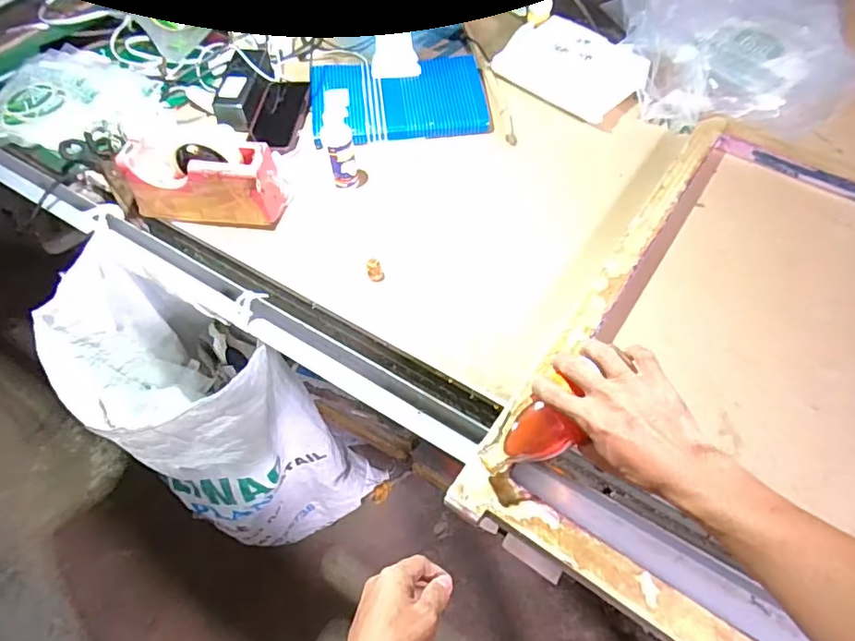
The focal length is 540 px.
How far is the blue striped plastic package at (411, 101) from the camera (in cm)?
88.9
